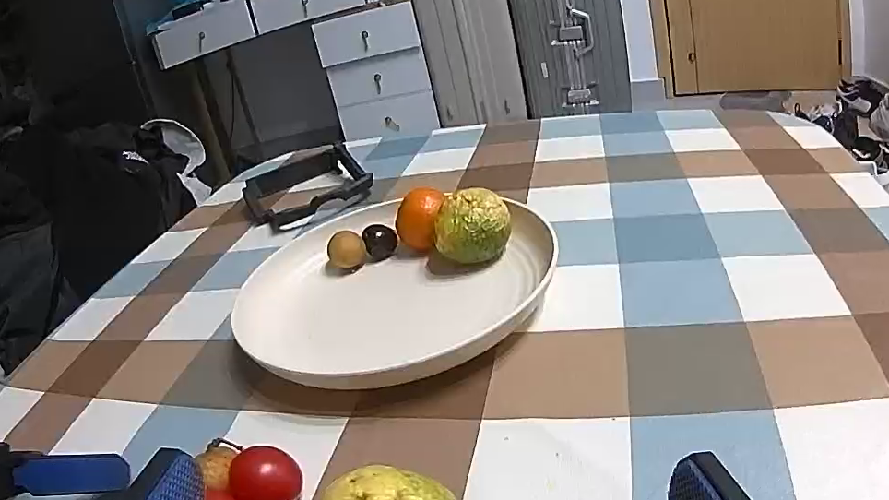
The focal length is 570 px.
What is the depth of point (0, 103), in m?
0.724
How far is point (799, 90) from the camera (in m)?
2.024
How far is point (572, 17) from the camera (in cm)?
157.2
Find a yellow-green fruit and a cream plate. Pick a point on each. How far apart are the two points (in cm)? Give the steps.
Yellow-green fruit: at (474, 224), depth ~ 33.4 cm
Cream plate: at (397, 319), depth ~ 32.9 cm
Gap in the image plane ~ 7.2 cm
Depth gap = 33.4 - 32.9 = 0.5 cm
Straight-line distance = sqrt(gap in the image plane**2 + depth gap**2) = sqrt(7.2**2 + 0.5**2) = 7.2 cm
